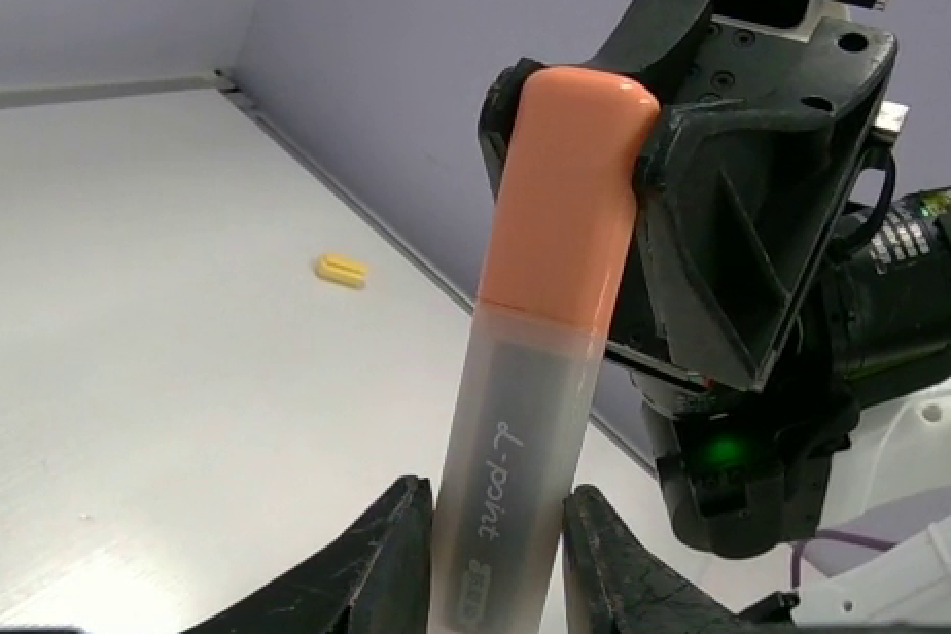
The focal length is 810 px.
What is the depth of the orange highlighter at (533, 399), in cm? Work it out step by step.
Physical size: about 2.2 cm
Endpoints: (462, 384), (587, 411)
Size in pixels = sqrt((587 - 462)^2 + (411 - 384)^2) = 128 px
Distance from the camera = focal length * physical size / size in pixels = 810 * 2.2 / 128 = 13.9 cm
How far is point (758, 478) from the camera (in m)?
0.30
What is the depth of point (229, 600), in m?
0.48
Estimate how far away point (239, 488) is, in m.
0.53
